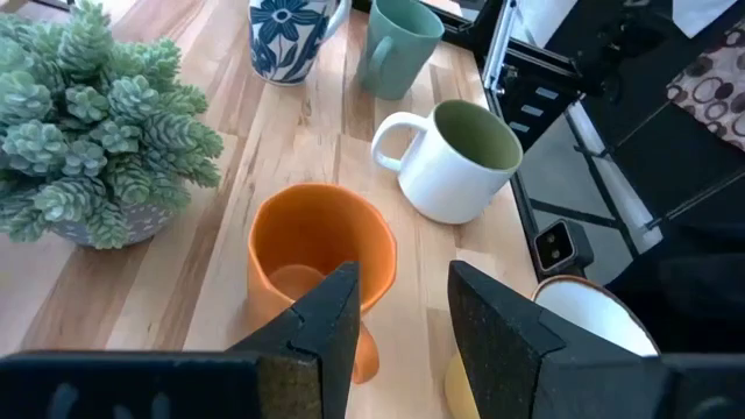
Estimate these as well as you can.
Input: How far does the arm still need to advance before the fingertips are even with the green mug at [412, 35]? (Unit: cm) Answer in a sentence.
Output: Along the gripper's pointing direction, the green mug at [412, 35] lies ahead of the fingertips by 36.0 cm.
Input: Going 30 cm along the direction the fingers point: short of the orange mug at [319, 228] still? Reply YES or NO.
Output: NO
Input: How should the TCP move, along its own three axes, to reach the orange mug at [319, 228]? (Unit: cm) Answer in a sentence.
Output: Using the gripper's own axes, the move from the fingertips to the orange mug at [319, 228] is 5.0 cm left, 4.7 cm down and 15.2 cm forward.
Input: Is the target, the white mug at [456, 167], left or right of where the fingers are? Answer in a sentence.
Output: To grasp the white mug at [456, 167], the jaws have to slide right.
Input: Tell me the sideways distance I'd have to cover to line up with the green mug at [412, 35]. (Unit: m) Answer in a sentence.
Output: Lining my fingers up with the green mug at [412, 35] takes a sideways move of 0.030 m right.
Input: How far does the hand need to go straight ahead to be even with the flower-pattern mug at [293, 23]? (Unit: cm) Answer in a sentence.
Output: The fingertips would draw level with the flower-pattern mug at [293, 23] after a forward move of 31.7 cm.
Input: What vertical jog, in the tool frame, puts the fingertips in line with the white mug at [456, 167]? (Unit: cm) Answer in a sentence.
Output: For the arm to point straight at the white mug at [456, 167], its up/down shift in gripper coordinates is 2.1 cm down.
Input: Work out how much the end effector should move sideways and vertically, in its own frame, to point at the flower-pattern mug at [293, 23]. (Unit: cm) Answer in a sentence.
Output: The alignment correction needed for the flower-pattern mug at [293, 23] in the gripper's own frame is 9.2 cm left and 10.5 cm up.
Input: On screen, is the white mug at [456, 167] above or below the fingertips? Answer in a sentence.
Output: The white mug at [456, 167] appears above the fingertips in the picture.
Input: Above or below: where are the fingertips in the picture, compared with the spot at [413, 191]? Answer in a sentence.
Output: In the picture, the fingertips are below the spot at [413, 191].
